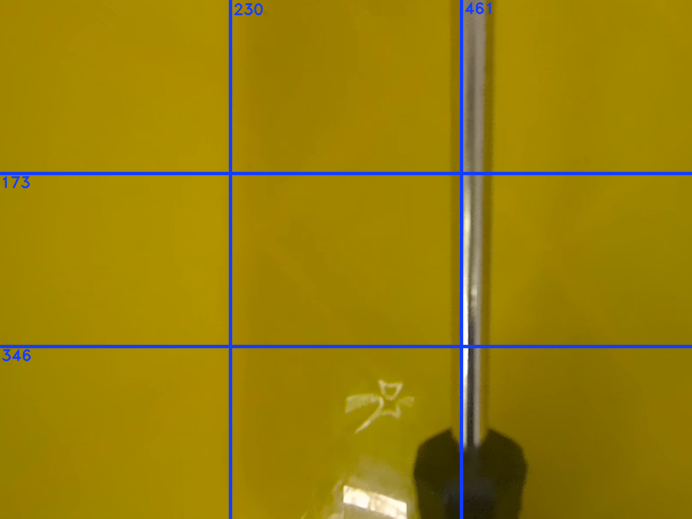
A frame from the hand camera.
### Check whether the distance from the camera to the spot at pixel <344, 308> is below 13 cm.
Yes

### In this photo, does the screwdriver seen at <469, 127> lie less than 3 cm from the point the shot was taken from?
No

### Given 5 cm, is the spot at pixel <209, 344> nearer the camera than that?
No

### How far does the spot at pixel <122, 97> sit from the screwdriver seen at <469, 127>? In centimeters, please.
Somewhere around 4.1 cm.

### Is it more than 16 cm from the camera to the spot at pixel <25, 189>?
No

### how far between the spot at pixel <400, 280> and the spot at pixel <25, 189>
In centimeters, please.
4.5 cm or so.

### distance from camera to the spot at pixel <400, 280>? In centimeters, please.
Approximately 8.8 cm.

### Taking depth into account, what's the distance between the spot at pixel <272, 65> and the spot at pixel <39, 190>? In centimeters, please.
They're about 3.3 cm apart.

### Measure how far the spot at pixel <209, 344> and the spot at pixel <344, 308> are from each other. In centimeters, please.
Best guess: 2.0 cm.

